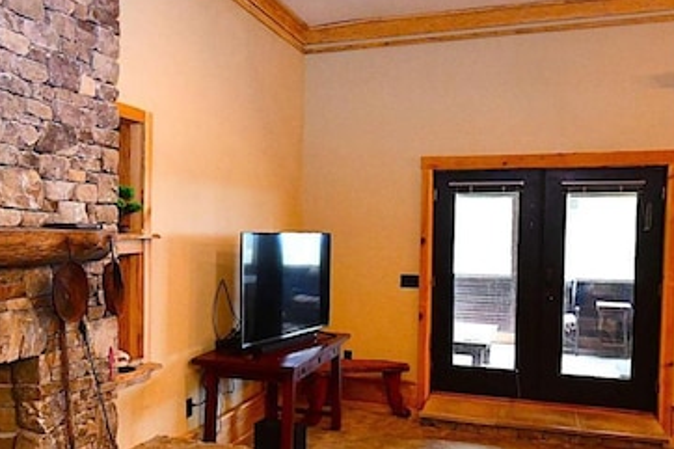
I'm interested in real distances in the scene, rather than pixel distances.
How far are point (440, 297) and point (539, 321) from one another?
779mm

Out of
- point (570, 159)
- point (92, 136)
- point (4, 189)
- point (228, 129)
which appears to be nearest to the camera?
point (4, 189)

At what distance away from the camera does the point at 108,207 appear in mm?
2966

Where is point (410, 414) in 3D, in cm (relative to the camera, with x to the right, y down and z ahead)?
(58, 154, 529)

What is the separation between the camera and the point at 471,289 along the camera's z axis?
5441mm

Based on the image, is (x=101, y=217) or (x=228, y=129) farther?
(x=228, y=129)

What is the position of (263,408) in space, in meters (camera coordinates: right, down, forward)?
(-0.56, 1.39, 4.83)

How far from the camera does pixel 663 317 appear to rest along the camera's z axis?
16.4 feet

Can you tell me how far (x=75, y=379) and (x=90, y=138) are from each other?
1059mm

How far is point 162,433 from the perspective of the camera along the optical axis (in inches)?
142

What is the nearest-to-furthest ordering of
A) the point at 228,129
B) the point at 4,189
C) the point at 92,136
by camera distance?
1. the point at 4,189
2. the point at 92,136
3. the point at 228,129

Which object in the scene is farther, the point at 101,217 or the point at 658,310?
the point at 658,310

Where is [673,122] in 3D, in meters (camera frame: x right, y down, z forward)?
(2.42, -0.73, 5.03)

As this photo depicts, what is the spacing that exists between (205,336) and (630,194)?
332 centimetres

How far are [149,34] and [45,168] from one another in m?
1.20

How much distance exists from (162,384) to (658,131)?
13.0 ft

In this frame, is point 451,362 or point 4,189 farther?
point 451,362

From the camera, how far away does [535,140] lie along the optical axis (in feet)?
17.3

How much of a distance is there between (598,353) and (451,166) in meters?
1.83

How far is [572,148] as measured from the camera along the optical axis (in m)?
5.20

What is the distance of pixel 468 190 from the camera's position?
544 centimetres

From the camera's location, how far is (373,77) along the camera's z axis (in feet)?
18.5

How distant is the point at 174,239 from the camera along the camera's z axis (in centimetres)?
373
